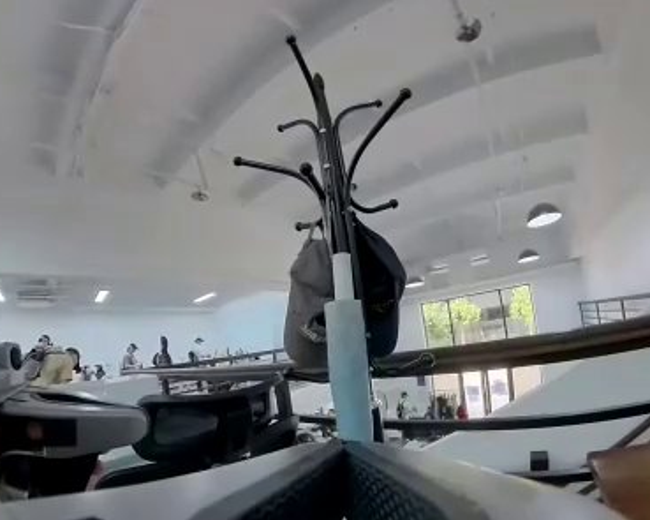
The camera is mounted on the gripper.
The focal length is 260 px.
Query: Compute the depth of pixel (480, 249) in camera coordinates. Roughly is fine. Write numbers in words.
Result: Five hundred nineteen centimetres.
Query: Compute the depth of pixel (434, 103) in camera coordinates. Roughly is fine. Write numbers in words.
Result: Three hundred centimetres.
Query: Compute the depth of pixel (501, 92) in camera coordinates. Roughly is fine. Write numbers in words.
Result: Two hundred sixty-six centimetres.
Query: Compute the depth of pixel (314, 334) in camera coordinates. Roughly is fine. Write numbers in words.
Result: Forty-nine centimetres.
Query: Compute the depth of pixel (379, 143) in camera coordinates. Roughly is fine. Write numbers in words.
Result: Three hundred sixty-six centimetres.
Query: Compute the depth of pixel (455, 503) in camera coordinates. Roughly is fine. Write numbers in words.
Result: Five centimetres.
